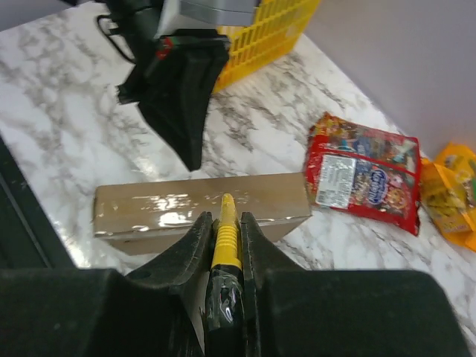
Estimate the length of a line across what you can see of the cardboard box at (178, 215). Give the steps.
True size ~ 25.8 cm
Edges: (94, 222), (309, 206)
Apparent size = sqrt((309 - 94)**2 + (222 - 206)**2) = 216 px
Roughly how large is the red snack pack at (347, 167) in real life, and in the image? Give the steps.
True size ~ 21.9 cm
Edges: (307, 156), (418, 187)
Apparent size = sqrt((418 - 307)**2 + (187 - 156)**2) = 115 px
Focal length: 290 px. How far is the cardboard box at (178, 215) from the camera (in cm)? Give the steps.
Depth = focal length * true size / apparent size = 290 * 25.8 / 216 = 34.6 cm
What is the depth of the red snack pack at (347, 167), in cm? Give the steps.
Depth = focal length * true size / apparent size = 290 * 21.9 / 115 = 55.2 cm
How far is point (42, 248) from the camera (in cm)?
48.5
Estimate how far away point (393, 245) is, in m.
0.56
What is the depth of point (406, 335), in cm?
3.0
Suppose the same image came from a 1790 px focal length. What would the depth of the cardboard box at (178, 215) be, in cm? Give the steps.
Depth = focal length * true size / apparent size = 1790 * 25.8 / 216 = 213.8 cm
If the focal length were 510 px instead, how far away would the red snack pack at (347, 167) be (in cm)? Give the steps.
Depth = focal length * true size / apparent size = 510 * 21.9 / 115 = 97.1 cm
